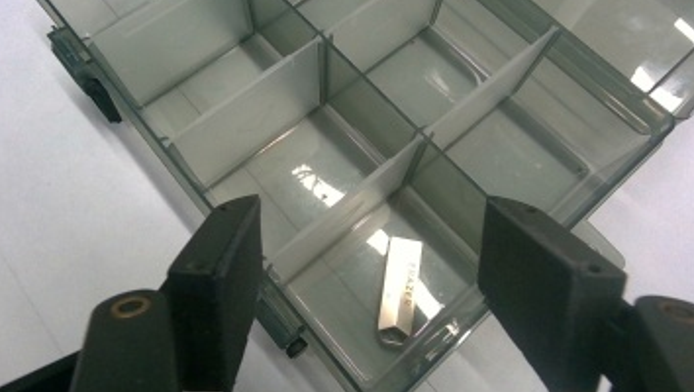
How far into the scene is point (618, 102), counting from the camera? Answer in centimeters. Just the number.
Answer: 14.9
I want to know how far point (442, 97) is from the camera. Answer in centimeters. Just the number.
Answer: 18.2
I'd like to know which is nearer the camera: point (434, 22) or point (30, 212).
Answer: point (30, 212)
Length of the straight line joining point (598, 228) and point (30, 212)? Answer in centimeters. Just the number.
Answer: 22.0
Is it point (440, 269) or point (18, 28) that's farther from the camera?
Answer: point (18, 28)
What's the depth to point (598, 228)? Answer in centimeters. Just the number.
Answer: 16.6
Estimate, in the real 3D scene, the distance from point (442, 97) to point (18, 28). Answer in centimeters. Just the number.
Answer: 19.2
